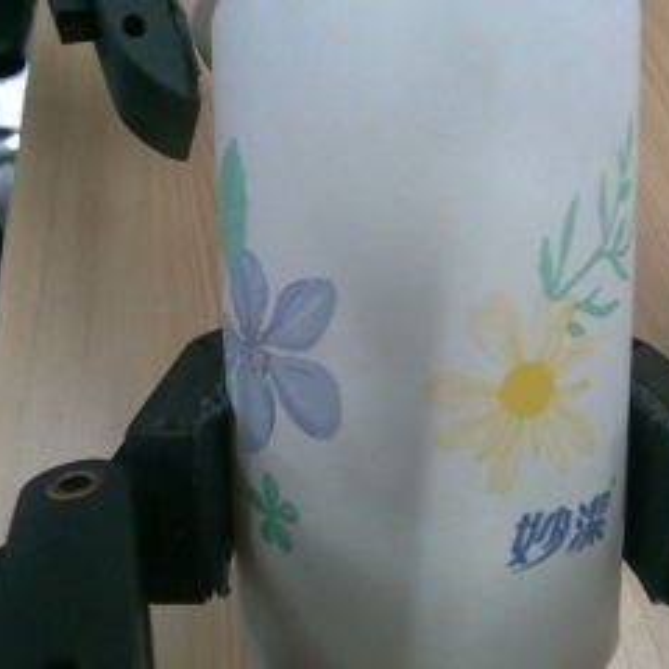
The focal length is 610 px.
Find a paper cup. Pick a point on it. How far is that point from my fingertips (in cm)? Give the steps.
Where the fingertips would meet: at (406, 369), depth ~ 11.2 cm
Paper cup: at (427, 118), depth ~ 5.5 cm
Ahead = object depth - fingertip depth = 5.5 - 11.2 = -5.7 cm
Right of the fingertips ~ -0.3 cm
Down from the fingertips ~ -2.6 cm
Straight-line distance = sqrt(ahead**2 + right**2 + down**2) = sqrt((-5.7)**2 + (-0.3)**2 + (-2.6)**2) = 6.3 cm
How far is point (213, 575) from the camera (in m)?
0.075
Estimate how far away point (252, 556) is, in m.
0.076
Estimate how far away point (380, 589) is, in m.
0.066
